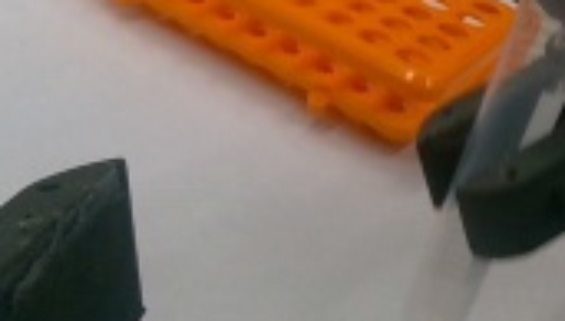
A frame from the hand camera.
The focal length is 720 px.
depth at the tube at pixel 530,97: 14 cm
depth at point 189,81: 38 cm
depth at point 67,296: 8 cm
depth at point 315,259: 29 cm
